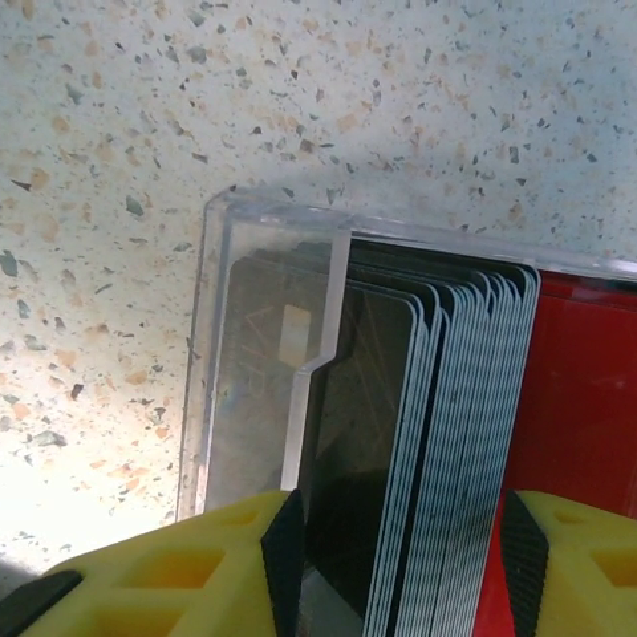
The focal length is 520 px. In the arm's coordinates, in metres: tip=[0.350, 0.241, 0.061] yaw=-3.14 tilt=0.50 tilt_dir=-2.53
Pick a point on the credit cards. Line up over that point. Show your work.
Credit cards: at (474, 400)
Going straight down, the gripper lands at: (403, 516)
Offset right in the picture ≈ 0.009 m
Offset up in the picture ≈ 0.023 m
Picture right, in the arm's axes = (cos(yaw), sin(yaw)) = (cos(-3.14), sin(-3.14)) = (-1.000, -0.002)
Picture up, in the arm's axes = (-sin(yaw), cos(yaw)) = (0.002, -1.000)
Move = offset right · picture right + offset up · picture up = 0.009 · (-1.000, -0.002) + 0.023 · (0.002, -1.000) = (-0.009, -0.023) m
New position = tip + move = (0.350, 0.241) + (-0.009, -0.023) = (0.341, 0.218) m
Distance to move = √((-0.009)² + (-0.023)²) = 0.025 m
Lined up before the move (within 0.02 m)? 0.025 ≥ 0.02, so no
